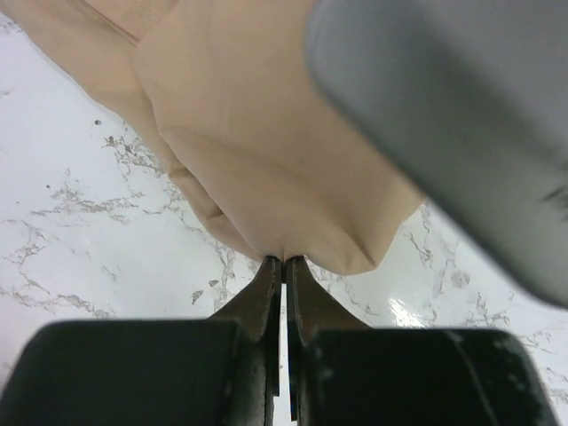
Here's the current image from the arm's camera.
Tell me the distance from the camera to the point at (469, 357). 3.1 centimeters
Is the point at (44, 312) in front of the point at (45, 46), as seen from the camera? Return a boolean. false
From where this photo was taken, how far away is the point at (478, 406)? 2.9 centimeters
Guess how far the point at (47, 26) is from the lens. 28.4 centimeters
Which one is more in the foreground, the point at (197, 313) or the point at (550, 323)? the point at (550, 323)
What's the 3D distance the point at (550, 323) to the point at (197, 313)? 27.7 centimeters
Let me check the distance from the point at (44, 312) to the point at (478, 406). 40.6 centimeters
